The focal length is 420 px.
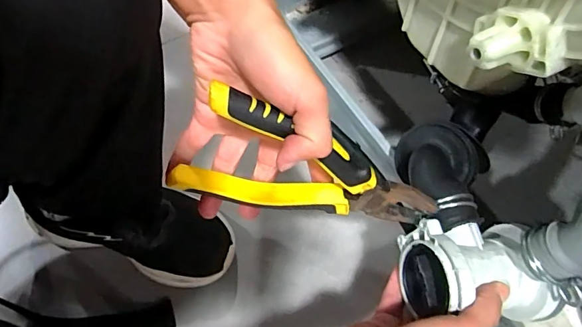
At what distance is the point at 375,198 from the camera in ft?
1.000

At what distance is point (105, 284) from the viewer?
0.500 m

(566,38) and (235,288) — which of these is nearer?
(566,38)

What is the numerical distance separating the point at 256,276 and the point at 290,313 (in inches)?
2.30

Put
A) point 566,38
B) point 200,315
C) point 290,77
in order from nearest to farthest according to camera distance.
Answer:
point 290,77 → point 566,38 → point 200,315

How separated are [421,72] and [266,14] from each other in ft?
1.524

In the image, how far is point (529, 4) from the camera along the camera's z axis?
269 mm

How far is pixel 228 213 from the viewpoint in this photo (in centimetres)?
52.8

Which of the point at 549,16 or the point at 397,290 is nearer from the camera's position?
the point at 549,16

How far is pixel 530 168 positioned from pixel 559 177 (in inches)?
1.32

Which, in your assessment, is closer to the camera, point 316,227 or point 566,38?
point 566,38

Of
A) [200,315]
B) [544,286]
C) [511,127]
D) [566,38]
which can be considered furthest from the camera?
[511,127]

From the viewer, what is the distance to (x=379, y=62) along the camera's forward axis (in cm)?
65.4

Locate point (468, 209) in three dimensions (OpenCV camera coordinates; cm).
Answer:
(13.8, 3.5, 32.9)

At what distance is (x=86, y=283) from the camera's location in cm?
50.2

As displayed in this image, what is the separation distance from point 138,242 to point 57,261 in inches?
5.44

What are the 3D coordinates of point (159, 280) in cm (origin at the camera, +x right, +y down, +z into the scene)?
(-15.0, 13.3, 48.6)

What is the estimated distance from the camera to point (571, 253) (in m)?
0.265

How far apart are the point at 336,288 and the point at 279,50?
33.7 centimetres

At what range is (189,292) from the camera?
49.4 centimetres

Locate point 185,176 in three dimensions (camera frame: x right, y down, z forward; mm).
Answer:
(-70, 9, 282)

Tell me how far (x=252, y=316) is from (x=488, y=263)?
271mm

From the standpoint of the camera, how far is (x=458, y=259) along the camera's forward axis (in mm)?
284
